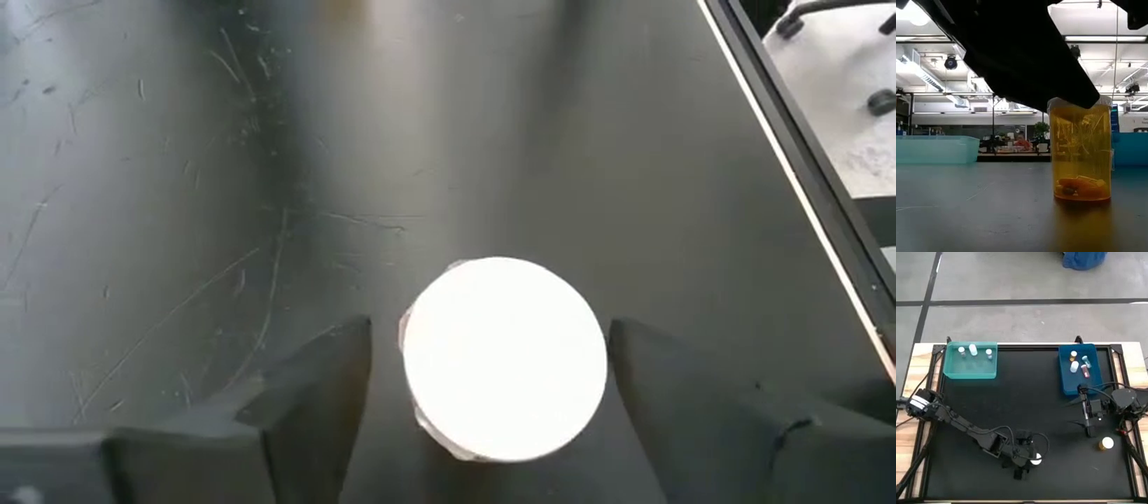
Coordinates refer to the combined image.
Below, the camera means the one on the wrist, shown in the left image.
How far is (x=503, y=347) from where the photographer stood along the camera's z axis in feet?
0.331

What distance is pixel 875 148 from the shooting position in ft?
4.372

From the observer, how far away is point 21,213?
17.7cm

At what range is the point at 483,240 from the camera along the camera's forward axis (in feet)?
0.595

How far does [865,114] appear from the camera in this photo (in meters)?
1.391

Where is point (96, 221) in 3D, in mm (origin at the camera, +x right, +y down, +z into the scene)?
(-140, -14, 177)

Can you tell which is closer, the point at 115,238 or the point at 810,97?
the point at 115,238

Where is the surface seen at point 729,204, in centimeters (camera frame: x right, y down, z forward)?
(12.0, -2.3, 19.5)

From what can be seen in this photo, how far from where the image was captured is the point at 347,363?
0.085 m

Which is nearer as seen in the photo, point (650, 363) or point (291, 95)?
point (650, 363)

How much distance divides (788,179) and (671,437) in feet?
0.582

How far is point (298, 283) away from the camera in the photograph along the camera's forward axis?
0.558 ft

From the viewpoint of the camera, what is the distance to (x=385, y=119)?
205 millimetres

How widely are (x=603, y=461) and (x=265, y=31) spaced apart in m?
0.242

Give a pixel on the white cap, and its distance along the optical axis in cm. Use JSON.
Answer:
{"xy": [504, 356], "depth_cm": 10.0}

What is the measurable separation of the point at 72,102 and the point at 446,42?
0.174 m

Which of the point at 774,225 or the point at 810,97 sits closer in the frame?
the point at 774,225

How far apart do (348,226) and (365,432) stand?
0.256 ft
